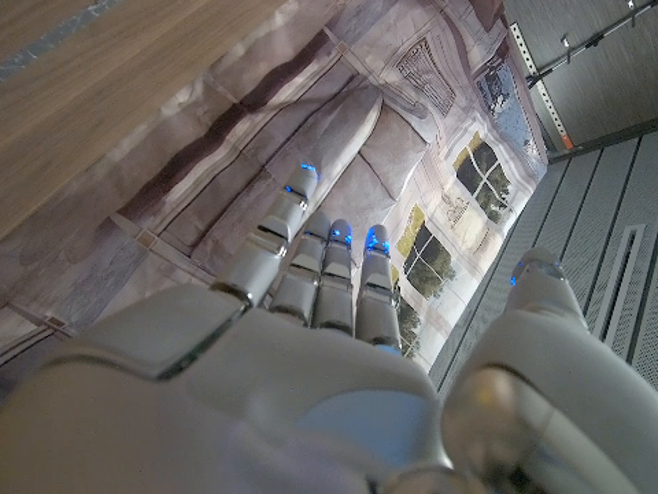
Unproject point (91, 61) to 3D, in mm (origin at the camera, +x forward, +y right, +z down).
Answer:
(377, -257, -188)

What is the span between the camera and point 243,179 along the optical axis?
0.589 meters

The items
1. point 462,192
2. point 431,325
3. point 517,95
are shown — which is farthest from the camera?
point 517,95

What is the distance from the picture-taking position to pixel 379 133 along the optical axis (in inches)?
28.18

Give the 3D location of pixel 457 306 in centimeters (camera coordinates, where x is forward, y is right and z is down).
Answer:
(83.5, 36.9, 15.8)

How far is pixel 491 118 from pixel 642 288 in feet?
3.215

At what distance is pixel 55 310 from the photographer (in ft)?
1.738

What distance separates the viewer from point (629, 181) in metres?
1.512

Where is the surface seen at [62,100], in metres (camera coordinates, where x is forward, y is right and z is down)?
(0.390, -0.296, -0.151)

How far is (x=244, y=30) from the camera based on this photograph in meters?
0.629

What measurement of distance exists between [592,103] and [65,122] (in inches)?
98.34

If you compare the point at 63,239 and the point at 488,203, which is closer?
the point at 63,239

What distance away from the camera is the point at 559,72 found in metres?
1.791

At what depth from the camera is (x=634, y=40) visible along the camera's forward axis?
4.820 ft

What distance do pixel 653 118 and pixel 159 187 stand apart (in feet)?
8.215

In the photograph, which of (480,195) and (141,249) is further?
(480,195)

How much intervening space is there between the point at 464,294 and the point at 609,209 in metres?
1.350

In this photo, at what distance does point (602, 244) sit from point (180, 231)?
184.7 cm

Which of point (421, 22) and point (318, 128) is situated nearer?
point (318, 128)

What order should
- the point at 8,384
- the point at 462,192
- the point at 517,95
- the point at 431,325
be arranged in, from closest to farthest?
the point at 8,384 < the point at 431,325 < the point at 462,192 < the point at 517,95

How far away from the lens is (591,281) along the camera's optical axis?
4.360 ft

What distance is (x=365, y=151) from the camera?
691 mm

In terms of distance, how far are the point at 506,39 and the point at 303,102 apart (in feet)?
2.533
